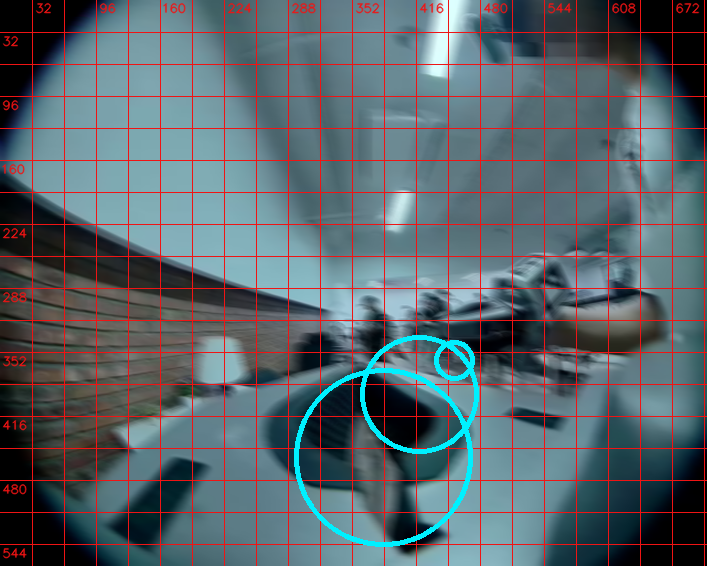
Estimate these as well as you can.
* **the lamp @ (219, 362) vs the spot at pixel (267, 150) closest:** the lamp @ (219, 362)
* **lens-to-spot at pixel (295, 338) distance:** 2.07m
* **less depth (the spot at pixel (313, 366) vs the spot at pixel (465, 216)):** the spot at pixel (313, 366)
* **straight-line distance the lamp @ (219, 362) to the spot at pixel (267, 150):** 1.72m
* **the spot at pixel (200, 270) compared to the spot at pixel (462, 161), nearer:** the spot at pixel (200, 270)
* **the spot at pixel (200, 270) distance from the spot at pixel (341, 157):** 2.15m
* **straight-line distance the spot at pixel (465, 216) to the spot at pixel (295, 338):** 4.26m
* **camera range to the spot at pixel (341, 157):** 1.94m
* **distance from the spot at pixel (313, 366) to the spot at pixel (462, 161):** 3.59m
